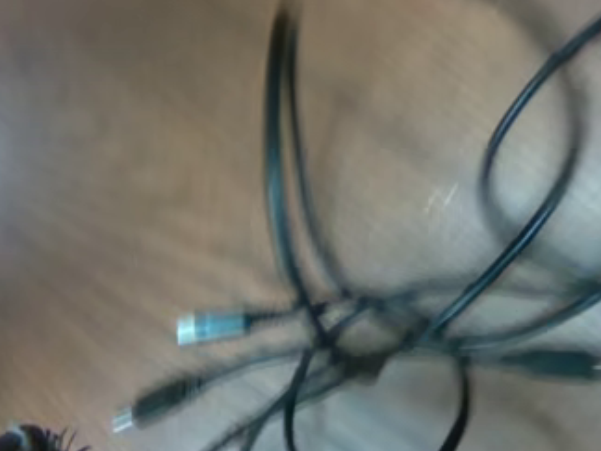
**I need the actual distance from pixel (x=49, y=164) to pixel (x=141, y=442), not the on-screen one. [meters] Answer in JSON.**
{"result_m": 0.157}

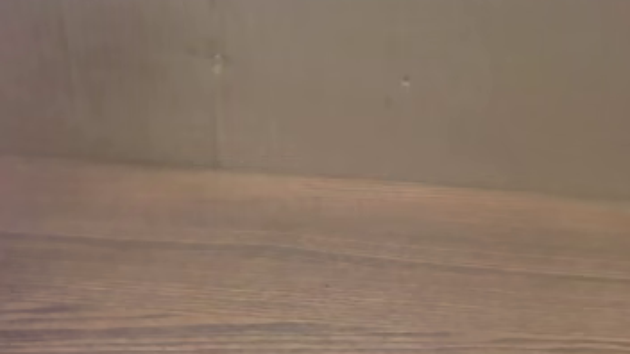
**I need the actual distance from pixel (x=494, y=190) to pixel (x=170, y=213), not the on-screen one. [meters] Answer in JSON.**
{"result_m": 0.333}

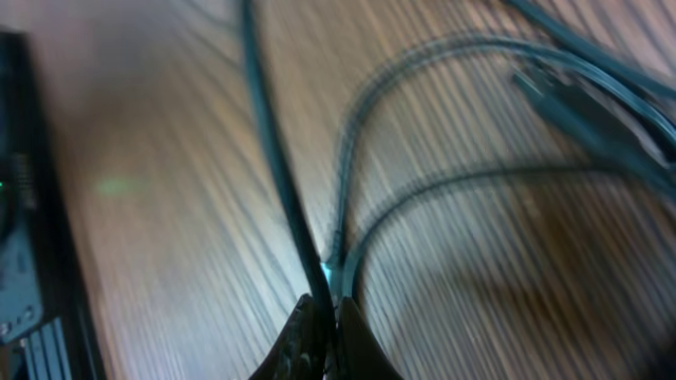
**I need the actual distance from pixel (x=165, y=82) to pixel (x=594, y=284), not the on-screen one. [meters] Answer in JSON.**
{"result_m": 0.230}

